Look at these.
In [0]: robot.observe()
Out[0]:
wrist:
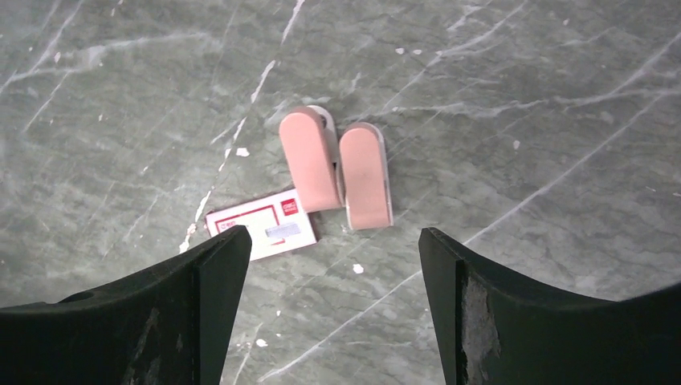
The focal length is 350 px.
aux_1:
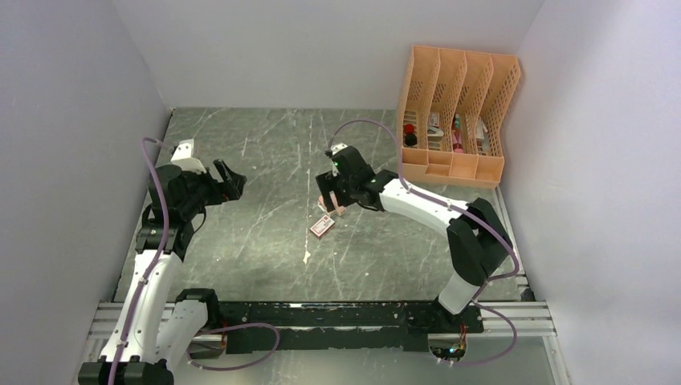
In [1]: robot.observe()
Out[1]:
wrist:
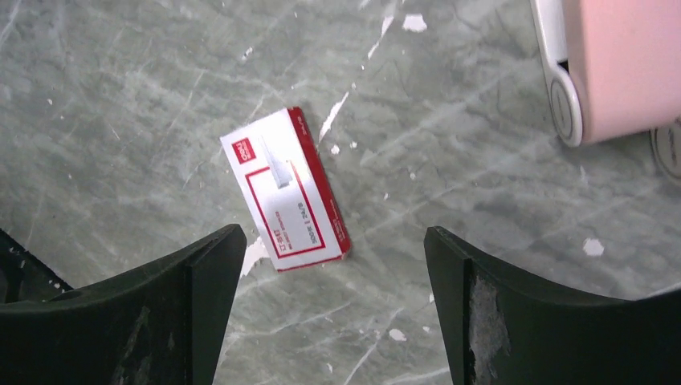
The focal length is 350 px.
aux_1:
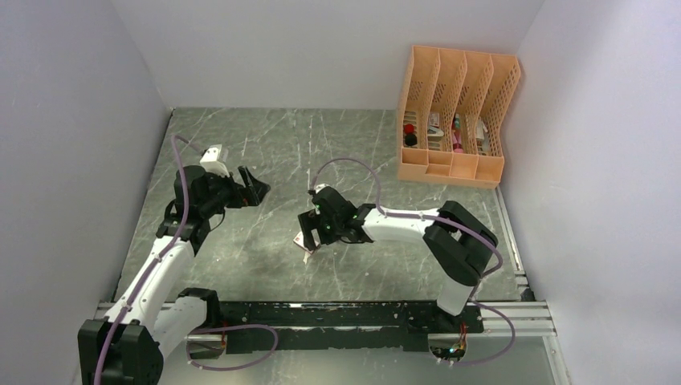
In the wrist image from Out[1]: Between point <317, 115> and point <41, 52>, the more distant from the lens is point <41, 52>.
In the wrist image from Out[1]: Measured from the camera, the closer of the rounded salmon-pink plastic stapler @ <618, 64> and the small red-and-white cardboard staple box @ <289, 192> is the rounded salmon-pink plastic stapler.
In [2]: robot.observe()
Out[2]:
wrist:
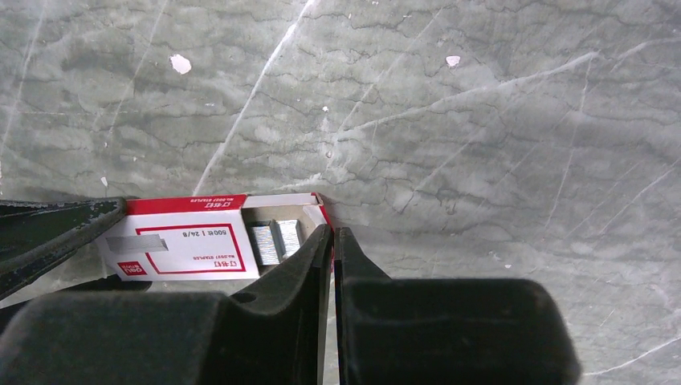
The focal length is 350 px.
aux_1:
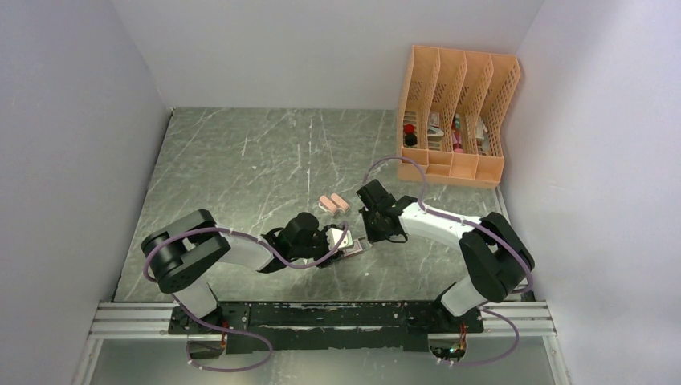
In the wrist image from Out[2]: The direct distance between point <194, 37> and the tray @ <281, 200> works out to 6.9cm.
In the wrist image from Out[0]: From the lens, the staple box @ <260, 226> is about 23.1cm away.
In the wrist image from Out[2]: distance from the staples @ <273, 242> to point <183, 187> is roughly 4.6cm
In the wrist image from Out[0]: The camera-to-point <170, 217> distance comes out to 25.0cm.
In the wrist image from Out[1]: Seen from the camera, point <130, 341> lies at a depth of 7.2cm.
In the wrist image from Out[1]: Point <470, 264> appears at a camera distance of 9.7cm.
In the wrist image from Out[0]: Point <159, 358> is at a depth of 7.8cm.
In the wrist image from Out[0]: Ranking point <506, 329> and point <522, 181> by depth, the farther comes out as point <522, 181>.
